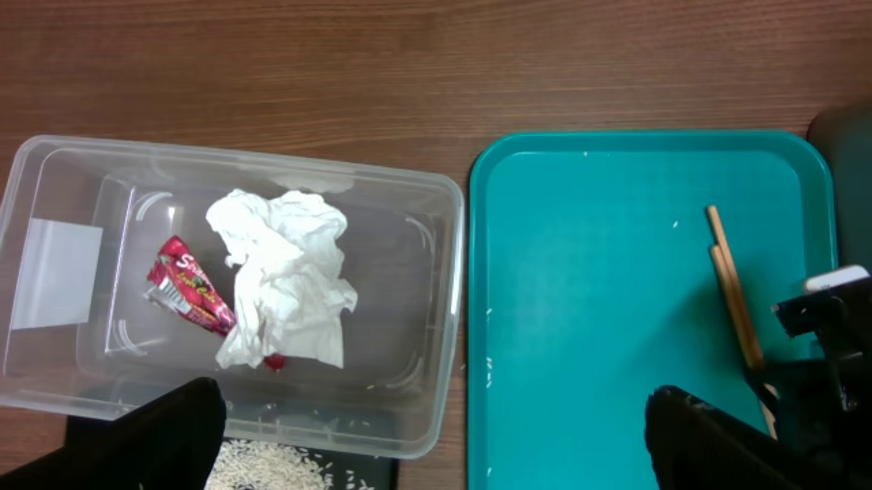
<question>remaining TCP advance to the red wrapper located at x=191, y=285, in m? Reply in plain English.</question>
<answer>Along where the gripper points, the separation between its tips and the red wrapper located at x=191, y=285 is 0.23 meters.</answer>
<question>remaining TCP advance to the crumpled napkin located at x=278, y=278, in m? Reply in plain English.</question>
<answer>Along where the gripper points, the separation between its tips and the crumpled napkin located at x=278, y=278 is 0.21 meters.</answer>
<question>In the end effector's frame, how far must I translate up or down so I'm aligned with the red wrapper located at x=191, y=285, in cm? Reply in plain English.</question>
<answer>The up/down offset of the red wrapper located at x=191, y=285 from the tool axis, in the gripper frame, is 11 centimeters down.</answer>
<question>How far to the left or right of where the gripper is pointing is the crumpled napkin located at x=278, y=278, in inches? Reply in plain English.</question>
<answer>Laterally, the crumpled napkin located at x=278, y=278 lies away from the gripper tips by 5 inches to the left.</answer>
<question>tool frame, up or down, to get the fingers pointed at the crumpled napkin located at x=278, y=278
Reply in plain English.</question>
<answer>For pointing at the crumpled napkin located at x=278, y=278, the required vertical shift in the gripper frame is down.</answer>
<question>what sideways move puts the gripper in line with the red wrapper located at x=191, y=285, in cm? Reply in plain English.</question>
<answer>With respect to the gripper tips, the lateral displacement of the red wrapper located at x=191, y=285 is 20 centimeters to the left.</answer>
